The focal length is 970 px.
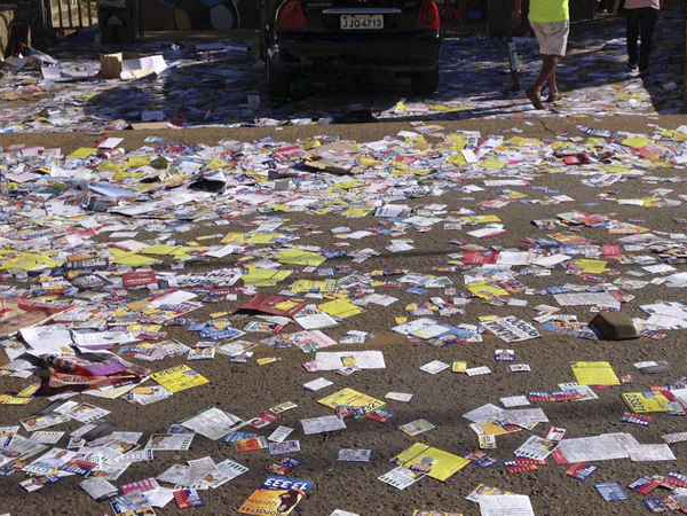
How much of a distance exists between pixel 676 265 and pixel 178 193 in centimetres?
383

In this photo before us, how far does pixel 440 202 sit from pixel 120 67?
6978 millimetres

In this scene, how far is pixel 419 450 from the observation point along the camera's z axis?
3567 millimetres

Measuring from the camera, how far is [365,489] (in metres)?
3.32

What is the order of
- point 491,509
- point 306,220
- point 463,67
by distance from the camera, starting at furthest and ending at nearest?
1. point 463,67
2. point 306,220
3. point 491,509

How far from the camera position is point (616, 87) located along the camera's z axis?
36.1 feet

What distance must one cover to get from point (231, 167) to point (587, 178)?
2923mm

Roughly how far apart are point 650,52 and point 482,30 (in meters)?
4.19

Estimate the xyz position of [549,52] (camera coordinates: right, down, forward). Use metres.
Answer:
(2.10, -2.10, 9.84)

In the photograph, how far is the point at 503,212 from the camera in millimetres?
6680

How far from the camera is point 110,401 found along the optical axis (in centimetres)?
403

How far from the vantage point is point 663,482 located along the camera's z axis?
328 cm

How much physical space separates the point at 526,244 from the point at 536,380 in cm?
196

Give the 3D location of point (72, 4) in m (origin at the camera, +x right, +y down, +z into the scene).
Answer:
(-5.38, -5.04, 19.36)

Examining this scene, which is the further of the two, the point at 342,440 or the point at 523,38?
the point at 523,38

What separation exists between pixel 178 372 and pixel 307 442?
901mm

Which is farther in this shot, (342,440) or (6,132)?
(6,132)

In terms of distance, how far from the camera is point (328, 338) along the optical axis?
15.2 ft

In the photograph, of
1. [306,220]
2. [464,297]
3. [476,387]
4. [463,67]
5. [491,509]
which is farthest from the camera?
[463,67]

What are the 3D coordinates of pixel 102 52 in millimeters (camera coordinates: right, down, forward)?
(-3773, -3219, 15237)

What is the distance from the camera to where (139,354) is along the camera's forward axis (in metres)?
4.48

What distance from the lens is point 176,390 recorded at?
413cm
